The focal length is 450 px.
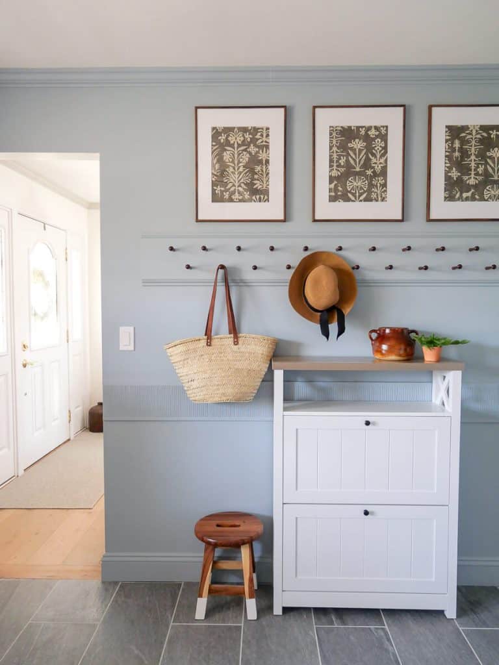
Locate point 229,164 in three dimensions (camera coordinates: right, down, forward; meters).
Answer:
(-0.09, -0.79, 2.12)

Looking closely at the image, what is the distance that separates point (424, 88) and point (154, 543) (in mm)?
2525

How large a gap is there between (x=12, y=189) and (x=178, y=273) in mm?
2086

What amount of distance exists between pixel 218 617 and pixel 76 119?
2.35 meters

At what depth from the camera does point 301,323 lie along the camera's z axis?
2.15 metres

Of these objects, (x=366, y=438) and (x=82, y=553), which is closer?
(x=366, y=438)

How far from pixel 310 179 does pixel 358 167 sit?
0.23 meters

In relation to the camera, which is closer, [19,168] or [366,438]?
[366,438]

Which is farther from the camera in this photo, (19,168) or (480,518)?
(19,168)

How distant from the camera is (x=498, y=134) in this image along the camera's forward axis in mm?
2092

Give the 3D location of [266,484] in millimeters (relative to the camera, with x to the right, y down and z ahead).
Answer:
(84, 741, 2184)

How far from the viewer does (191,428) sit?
2.20 metres

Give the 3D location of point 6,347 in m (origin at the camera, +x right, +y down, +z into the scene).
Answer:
(-1.82, 0.11, 3.36)

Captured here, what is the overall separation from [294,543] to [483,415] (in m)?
1.09

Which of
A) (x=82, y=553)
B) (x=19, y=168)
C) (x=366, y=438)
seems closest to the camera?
(x=366, y=438)

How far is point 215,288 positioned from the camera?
80.2 inches

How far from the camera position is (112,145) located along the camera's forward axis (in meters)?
2.14

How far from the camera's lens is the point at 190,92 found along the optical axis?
2125mm

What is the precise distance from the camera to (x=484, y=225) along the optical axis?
6.95 feet

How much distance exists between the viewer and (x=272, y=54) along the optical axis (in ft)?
6.55

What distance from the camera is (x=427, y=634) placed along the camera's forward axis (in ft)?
5.97

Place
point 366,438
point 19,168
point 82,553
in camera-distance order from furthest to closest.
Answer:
1. point 19,168
2. point 82,553
3. point 366,438

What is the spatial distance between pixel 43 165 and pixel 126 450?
2.52m
